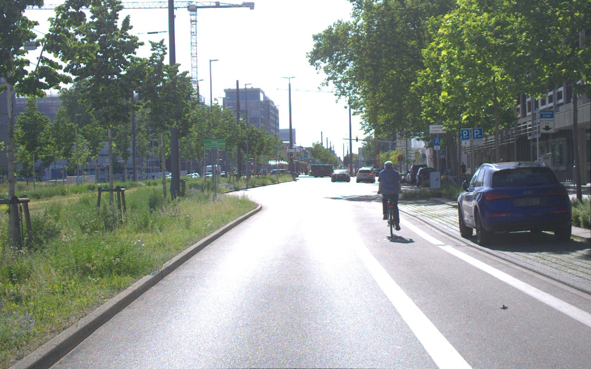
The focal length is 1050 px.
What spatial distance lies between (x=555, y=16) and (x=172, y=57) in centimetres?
1528

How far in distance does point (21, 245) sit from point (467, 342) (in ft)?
28.9

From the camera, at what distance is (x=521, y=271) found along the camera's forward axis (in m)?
17.1

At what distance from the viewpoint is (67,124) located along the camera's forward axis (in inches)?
2907

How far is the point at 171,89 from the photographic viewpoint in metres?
36.7

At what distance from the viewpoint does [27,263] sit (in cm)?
1406

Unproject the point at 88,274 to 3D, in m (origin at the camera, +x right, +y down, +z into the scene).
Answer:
(-2.81, 1.27, 14.46)

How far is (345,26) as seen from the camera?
71.1 m

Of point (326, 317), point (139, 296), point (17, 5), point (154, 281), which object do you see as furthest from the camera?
point (17, 5)

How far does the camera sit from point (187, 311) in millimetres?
12033

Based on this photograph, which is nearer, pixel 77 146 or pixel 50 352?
pixel 50 352

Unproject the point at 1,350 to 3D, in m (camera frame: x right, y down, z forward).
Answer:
(-2.42, 1.40, 8.75)

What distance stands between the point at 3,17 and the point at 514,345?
9.41m

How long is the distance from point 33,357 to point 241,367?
1.71 metres

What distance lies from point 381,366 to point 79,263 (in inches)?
257

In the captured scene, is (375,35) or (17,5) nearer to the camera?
(17,5)

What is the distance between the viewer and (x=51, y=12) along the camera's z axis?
52.0ft

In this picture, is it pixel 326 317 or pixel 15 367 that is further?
pixel 326 317

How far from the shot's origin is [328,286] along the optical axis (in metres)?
14.7

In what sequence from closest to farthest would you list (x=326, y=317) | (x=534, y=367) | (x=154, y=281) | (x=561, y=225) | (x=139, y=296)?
(x=534, y=367) < (x=326, y=317) < (x=139, y=296) < (x=154, y=281) < (x=561, y=225)

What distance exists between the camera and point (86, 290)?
12850mm

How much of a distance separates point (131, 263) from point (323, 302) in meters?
3.16

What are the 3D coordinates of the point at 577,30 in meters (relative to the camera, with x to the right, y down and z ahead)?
(7.45, -3.90, 27.63)
